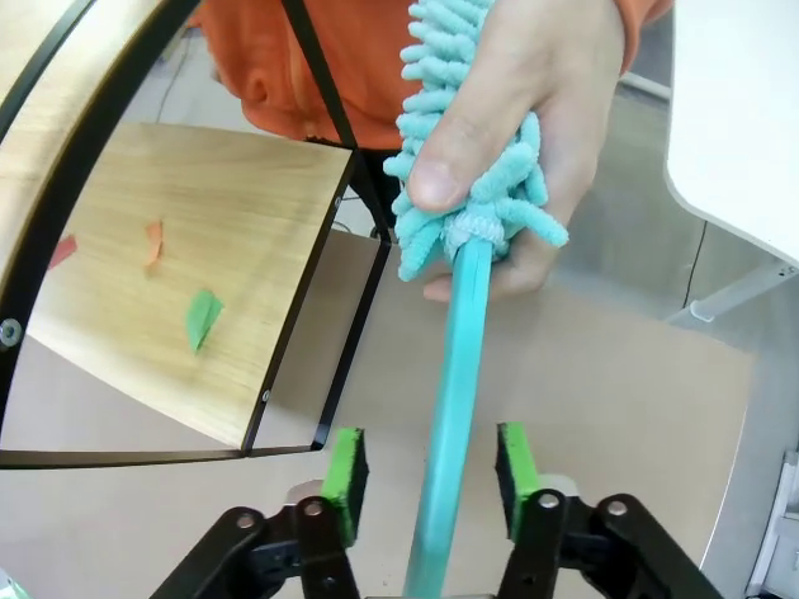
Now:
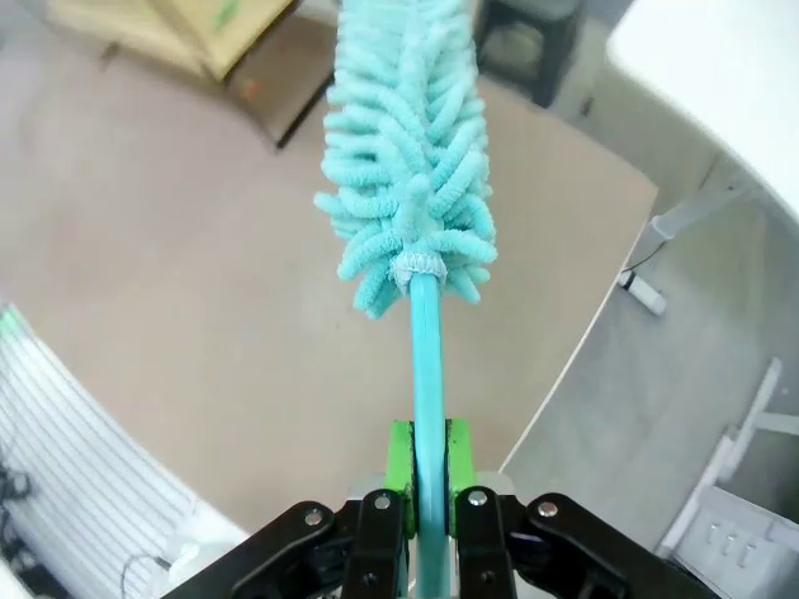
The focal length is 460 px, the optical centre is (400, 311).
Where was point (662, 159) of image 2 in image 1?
[661, 211]
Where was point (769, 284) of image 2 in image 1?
[791, 300]
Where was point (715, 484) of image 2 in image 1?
[787, 511]
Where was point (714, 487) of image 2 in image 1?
[787, 515]
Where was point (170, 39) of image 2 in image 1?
[130, 383]
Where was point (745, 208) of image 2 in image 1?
hidden
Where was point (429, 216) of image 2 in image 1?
moved
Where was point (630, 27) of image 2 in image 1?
[673, 144]
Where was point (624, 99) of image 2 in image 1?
[607, 158]
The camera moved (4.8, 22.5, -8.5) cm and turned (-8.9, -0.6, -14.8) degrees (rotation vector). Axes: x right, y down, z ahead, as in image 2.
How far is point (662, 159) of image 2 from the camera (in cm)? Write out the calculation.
Same point in image 1: (661, 211)
Lens distortion: too large to triangulate
Depth by eye ≈ 131.6 cm
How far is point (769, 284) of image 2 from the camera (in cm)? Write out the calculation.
Same point in image 1: (791, 300)
Lens distortion: too large to triangulate
Depth by eye ≈ 124.3 cm
